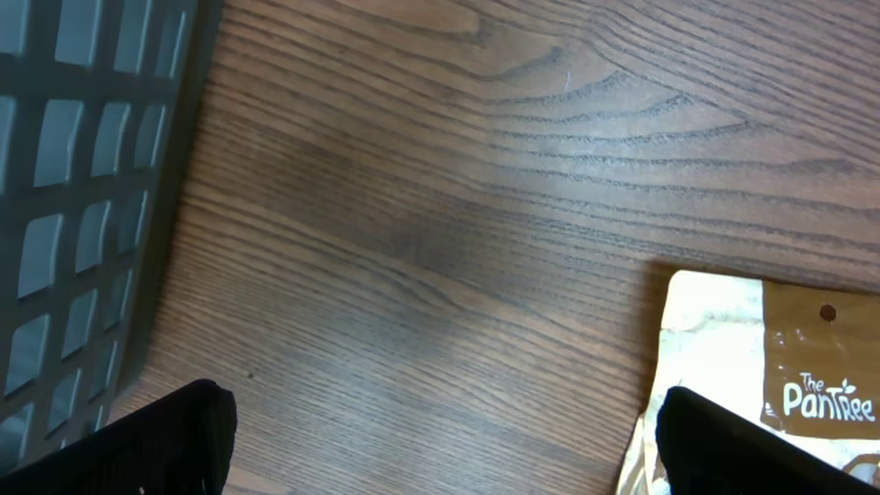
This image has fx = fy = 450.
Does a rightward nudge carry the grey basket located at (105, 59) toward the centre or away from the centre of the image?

toward the centre

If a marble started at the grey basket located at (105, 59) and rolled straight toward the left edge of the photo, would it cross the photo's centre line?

no

